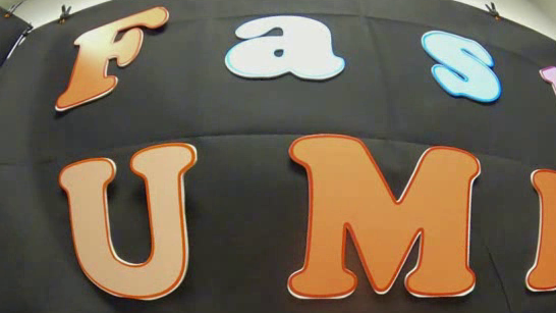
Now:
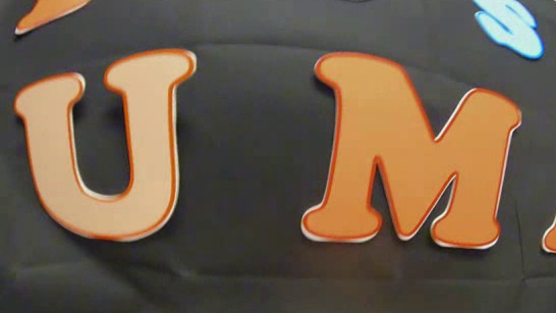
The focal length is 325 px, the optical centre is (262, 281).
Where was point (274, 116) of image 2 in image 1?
[260, 197]
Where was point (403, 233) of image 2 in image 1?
[379, 289]
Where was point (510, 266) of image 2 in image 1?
[496, 309]
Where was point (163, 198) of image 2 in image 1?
[176, 266]
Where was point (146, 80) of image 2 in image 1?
[161, 167]
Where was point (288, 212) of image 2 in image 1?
[277, 275]
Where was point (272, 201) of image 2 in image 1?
[263, 266]
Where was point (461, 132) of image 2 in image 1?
[421, 191]
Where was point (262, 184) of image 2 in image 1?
[254, 252]
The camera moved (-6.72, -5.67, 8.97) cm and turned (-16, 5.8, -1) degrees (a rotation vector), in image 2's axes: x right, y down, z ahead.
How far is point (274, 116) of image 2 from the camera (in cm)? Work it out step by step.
Same point in image 1: (260, 197)
Lens distortion: too large to triangulate
Depth ~ 38.9 cm
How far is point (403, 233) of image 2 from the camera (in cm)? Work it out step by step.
Same point in image 1: (379, 289)
Lens distortion: too large to triangulate
Depth ~ 47.6 cm
